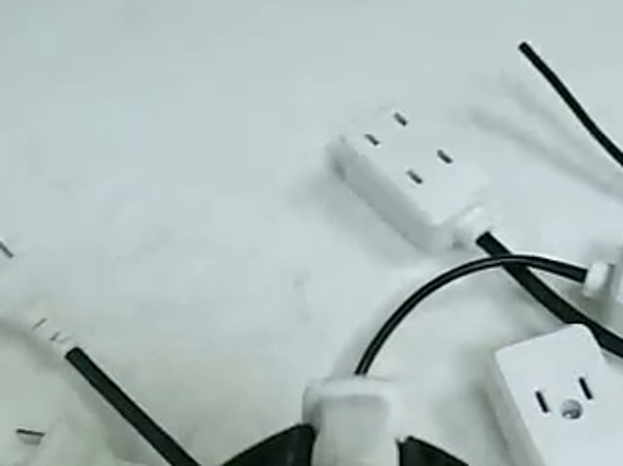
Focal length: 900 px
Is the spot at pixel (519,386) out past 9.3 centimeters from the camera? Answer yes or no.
yes
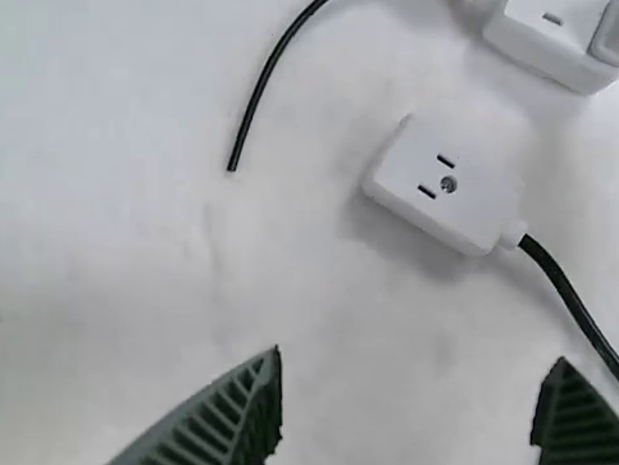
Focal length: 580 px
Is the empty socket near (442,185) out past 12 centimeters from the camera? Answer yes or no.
yes
